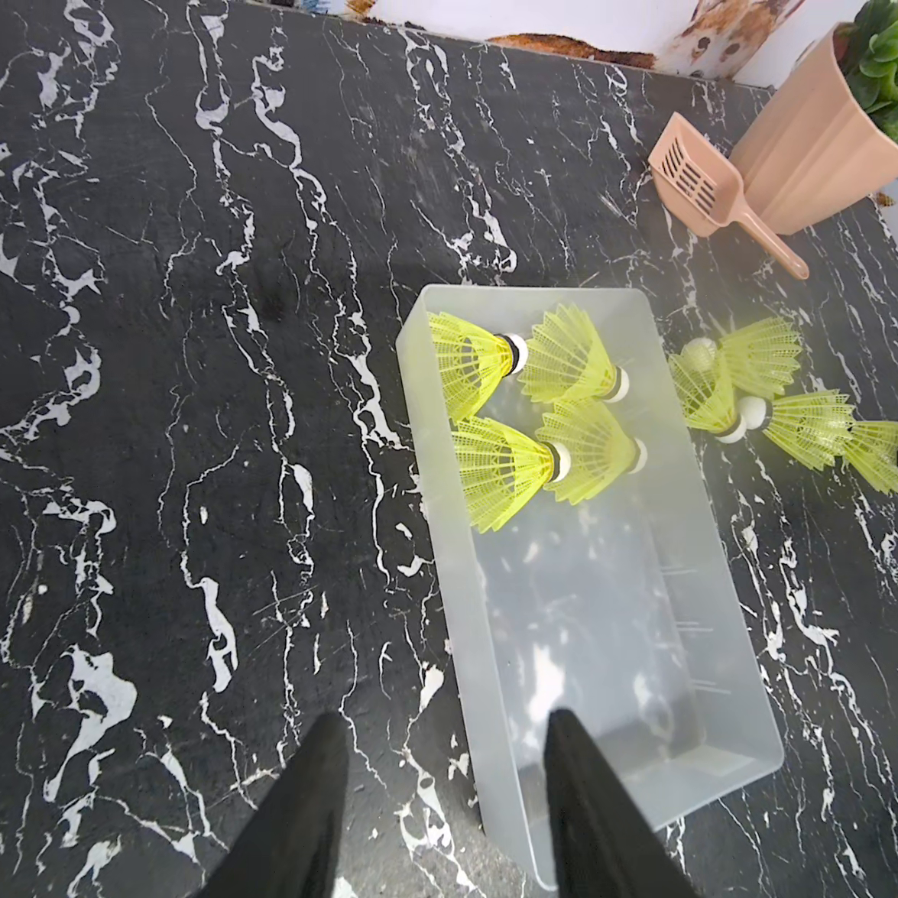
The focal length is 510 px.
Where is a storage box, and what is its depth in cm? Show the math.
Location: (591, 619)
Edges: (443, 601), (715, 522)
Span in the image = √((715 − 443)² + (601 − 522)²) = 283 px
Real span ≈ 18.1 cm
Depth = focal length × real span ÷ span in the image = 510 × 18.1 ÷ 283 = 32.6 cm
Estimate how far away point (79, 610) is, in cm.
24.1
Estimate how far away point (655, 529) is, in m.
0.36
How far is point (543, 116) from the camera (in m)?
0.46
